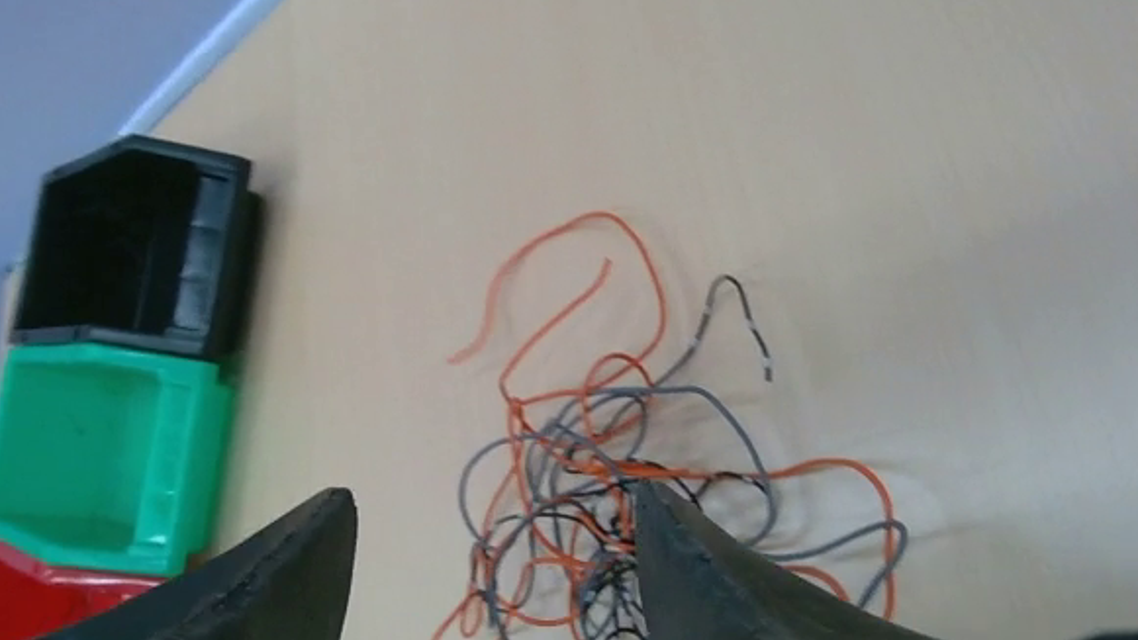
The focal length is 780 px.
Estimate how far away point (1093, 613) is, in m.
0.188
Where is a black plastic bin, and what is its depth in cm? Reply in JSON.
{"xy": [149, 222], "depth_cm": 54.6}
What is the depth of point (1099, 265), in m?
0.199
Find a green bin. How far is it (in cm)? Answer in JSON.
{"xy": [106, 457], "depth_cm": 55.0}
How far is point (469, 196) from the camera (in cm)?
36.0
